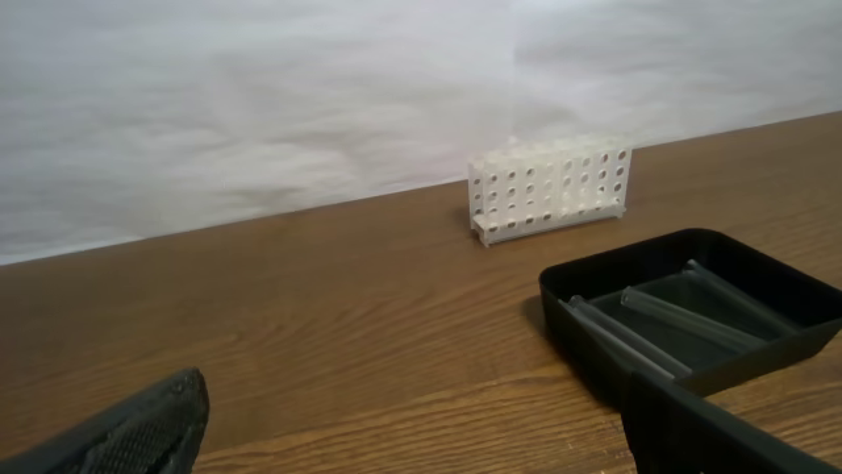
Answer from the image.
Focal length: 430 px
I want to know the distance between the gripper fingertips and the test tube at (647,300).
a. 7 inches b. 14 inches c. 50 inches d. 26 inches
b. 14 inches
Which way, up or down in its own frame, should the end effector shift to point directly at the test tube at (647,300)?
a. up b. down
b. down
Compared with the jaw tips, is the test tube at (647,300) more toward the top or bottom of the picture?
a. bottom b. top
b. top
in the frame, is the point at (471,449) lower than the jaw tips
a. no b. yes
b. yes
